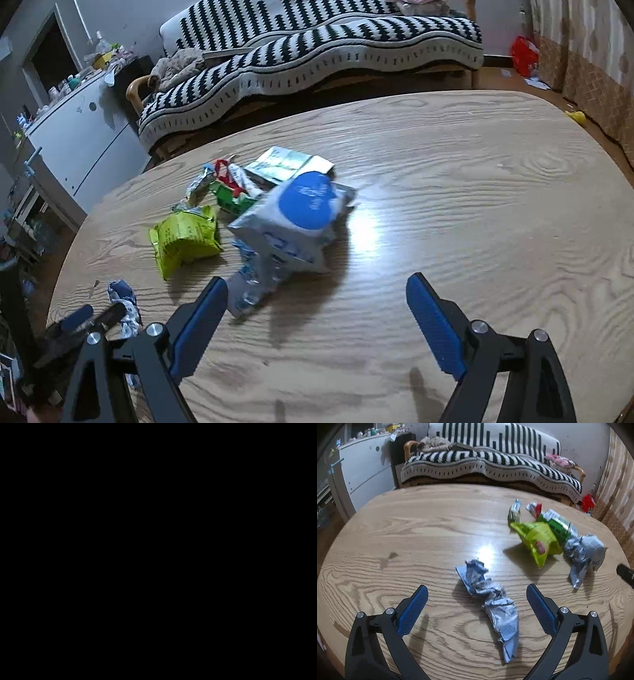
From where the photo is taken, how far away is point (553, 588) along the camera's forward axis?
154mm

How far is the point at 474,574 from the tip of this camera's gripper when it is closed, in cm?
0.9

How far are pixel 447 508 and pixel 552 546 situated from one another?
0.224 metres

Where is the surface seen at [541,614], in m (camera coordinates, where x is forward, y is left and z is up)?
(0.073, -0.050, -0.048)

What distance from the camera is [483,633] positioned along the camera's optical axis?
117 mm

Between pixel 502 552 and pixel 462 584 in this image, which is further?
pixel 502 552

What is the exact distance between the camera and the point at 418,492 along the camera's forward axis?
12.22 inches

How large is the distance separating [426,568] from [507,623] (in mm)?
128

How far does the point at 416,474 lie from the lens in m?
0.730

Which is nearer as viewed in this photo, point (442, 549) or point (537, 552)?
point (537, 552)

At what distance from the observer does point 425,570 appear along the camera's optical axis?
161 millimetres

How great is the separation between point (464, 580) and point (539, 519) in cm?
20.0

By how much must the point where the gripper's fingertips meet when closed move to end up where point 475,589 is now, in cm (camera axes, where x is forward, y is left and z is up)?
(-0.1, 0.0, -0.7)

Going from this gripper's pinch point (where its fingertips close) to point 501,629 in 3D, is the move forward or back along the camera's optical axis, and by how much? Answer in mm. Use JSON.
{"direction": "back", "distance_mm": 26}

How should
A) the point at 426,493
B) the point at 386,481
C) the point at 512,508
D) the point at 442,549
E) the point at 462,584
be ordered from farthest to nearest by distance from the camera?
the point at 386,481, the point at 426,493, the point at 512,508, the point at 442,549, the point at 462,584

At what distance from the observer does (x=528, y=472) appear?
2.318 ft

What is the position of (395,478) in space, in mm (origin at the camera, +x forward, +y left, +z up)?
(1091, 1033, 927)

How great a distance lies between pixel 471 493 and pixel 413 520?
169mm

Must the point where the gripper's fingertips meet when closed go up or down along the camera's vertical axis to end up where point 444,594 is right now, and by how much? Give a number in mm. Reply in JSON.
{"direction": "down", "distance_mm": 20}

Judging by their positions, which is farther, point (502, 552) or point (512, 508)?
point (512, 508)

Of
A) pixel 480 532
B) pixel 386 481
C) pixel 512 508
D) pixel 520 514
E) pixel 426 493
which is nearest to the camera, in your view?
pixel 480 532

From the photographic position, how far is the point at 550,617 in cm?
6.1

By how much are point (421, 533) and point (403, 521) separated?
6.9 cm

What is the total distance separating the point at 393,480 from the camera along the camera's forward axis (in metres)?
1.092

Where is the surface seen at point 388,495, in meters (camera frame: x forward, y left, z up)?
(0.316, 0.313, 0.200)

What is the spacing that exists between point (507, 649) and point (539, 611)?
61 millimetres

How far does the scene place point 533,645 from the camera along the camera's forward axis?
10.4 cm
